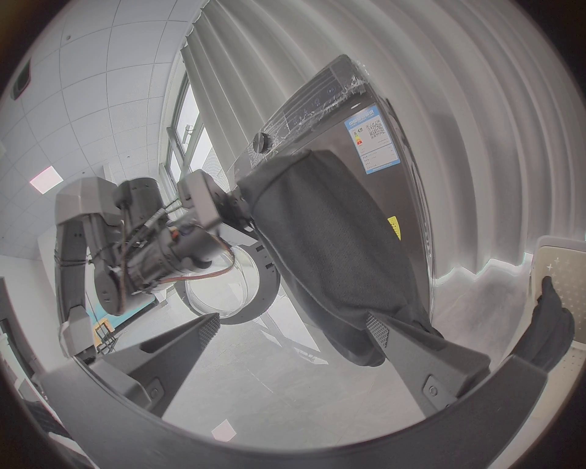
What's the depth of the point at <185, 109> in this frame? 168.9 centimeters
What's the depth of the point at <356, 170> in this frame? 28.7 centimeters
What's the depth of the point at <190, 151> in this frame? 203.8 centimeters
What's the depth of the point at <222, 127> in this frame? 102.9 centimeters
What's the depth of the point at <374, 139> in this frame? 23.6 centimeters
